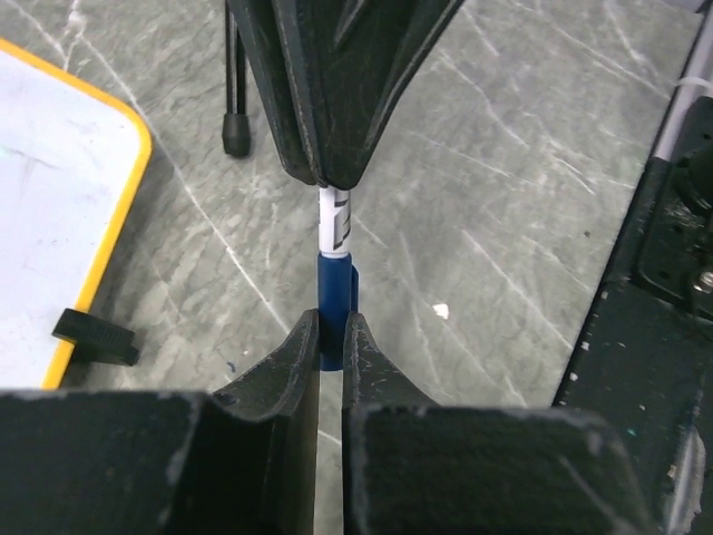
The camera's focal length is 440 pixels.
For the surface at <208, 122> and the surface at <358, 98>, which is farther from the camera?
surface at <208, 122>
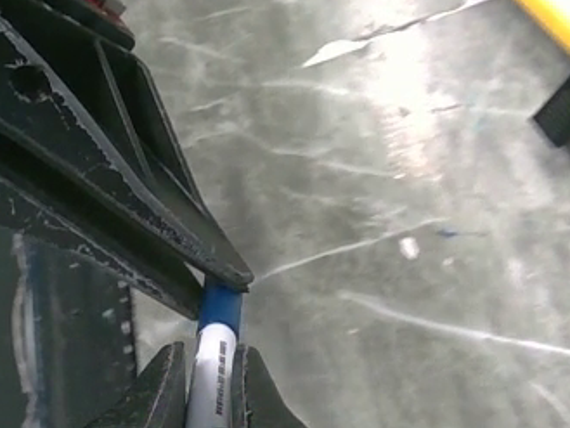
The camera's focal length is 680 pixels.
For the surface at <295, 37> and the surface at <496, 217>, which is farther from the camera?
surface at <295, 37>
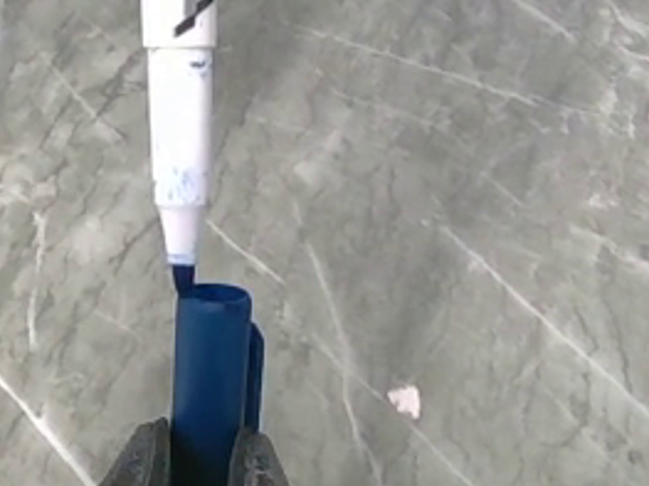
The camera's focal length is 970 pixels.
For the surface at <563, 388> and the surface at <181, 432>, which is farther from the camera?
surface at <563, 388>
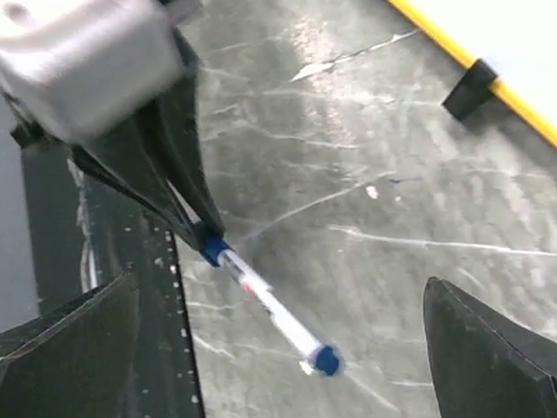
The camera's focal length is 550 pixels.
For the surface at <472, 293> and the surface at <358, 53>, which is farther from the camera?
surface at <358, 53>
